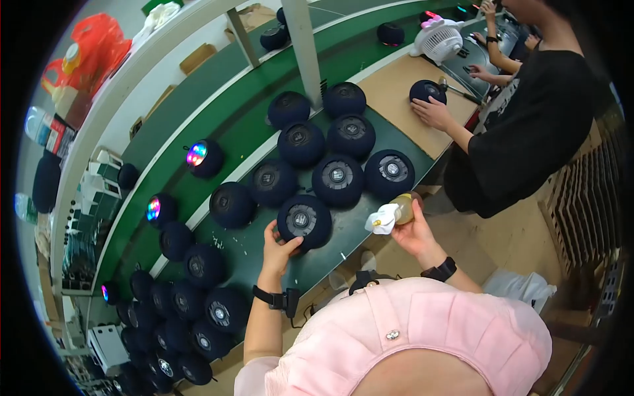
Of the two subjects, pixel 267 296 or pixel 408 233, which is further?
pixel 408 233

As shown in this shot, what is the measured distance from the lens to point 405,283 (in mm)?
261

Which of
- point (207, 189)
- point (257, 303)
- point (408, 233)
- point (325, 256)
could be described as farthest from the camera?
point (207, 189)

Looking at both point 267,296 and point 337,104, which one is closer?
point 267,296

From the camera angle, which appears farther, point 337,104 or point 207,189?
point 207,189

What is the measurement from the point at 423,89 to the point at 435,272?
0.56m

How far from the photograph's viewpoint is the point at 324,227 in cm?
53.1

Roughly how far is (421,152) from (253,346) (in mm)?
680

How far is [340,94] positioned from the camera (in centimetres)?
55.1

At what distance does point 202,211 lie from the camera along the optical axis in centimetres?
58.8

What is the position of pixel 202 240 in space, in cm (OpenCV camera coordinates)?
(-40.9, 13.5, 57.5)

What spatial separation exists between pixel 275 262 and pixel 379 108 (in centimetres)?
56.6

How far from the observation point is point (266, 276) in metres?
0.39

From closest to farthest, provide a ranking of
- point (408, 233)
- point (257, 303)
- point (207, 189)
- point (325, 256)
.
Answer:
point (257, 303) < point (408, 233) < point (325, 256) < point (207, 189)

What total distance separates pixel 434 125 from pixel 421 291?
19.22 inches

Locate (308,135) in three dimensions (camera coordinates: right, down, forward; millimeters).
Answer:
(-48, -174, 523)

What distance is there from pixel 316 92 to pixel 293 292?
0.56 m

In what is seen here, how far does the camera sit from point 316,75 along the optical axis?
1.672 feet

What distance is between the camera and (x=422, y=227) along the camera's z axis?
1.300 feet

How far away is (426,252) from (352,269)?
0.92 metres

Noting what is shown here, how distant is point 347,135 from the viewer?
51.4cm

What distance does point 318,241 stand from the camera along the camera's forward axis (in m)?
0.54

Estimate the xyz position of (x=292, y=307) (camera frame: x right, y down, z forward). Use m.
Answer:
(-0.075, 0.241, 0.408)
